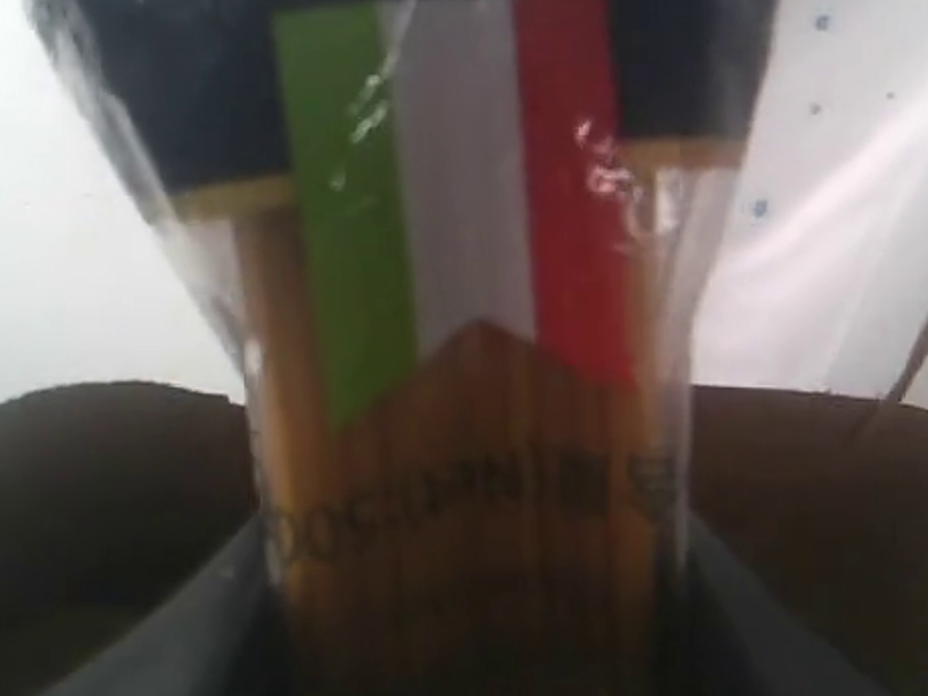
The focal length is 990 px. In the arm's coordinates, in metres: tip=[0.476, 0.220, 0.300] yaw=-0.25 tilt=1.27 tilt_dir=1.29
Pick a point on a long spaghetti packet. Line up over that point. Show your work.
Long spaghetti packet: pixel (456, 376)
Where the gripper would land: (478, 577)
Offset right in the picture ≈ -0.007 m
Offset up in the picture ≈ -0.012 m (measured in the arm's xy plane; from this camera angle, the point appears above the landing spot)
Picture right, in the arm's axes = (cos(yaw), sin(yaw)) = (cos(-0.25), sin(-0.25)) = (0.969, -0.247)
Picture up, in the arm's axes = (-sin(yaw), cos(yaw)) = (0.247, 0.969)
Move = offset right × picture right + offset up × picture up = -0.007 × (0.969, -0.247) + (-0.012) × (0.247, 0.969) = (-0.010, -0.010) m
Goal = tip + move = (0.476, 0.220) + (-0.010, -0.010) = (0.466, 0.210) m
Length of the move = √((-0.010)² + (-0.010)²) = 0.014 m
Already lined up (within 0.02 m)? 0.014 < 0.02, so yes
